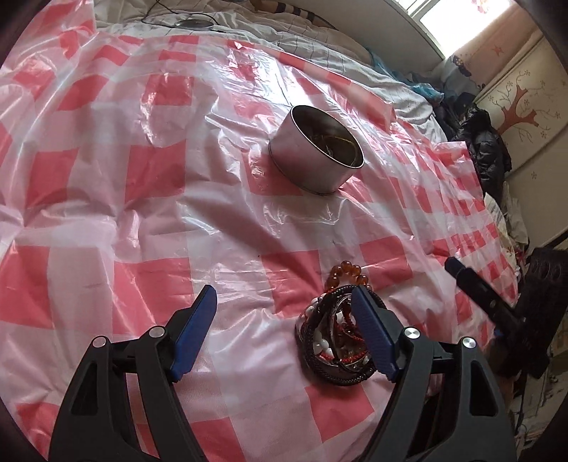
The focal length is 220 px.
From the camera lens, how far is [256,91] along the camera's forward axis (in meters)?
0.270

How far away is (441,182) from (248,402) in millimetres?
637

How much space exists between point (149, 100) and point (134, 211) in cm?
12.5

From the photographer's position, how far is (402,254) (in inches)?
8.88

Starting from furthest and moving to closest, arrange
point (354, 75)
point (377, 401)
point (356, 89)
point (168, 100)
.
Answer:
point (354, 75)
point (356, 89)
point (168, 100)
point (377, 401)

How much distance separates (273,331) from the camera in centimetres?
14.0

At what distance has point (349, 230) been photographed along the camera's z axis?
0.223m

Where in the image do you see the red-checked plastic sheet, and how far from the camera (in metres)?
(106, 177), 0.133 metres

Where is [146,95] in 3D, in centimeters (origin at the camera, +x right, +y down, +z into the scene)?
(-14.4, -14.3, 16.4)

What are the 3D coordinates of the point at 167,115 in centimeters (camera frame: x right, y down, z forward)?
(-11.4, -11.5, 17.4)

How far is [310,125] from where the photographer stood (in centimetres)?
24.0

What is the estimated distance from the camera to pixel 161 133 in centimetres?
16.7

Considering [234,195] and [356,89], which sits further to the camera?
[356,89]

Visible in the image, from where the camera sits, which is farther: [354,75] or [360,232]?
[354,75]

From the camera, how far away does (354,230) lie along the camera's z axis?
226 millimetres

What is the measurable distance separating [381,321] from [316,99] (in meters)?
0.362

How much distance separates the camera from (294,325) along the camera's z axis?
152 mm

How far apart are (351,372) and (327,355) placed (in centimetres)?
2.3
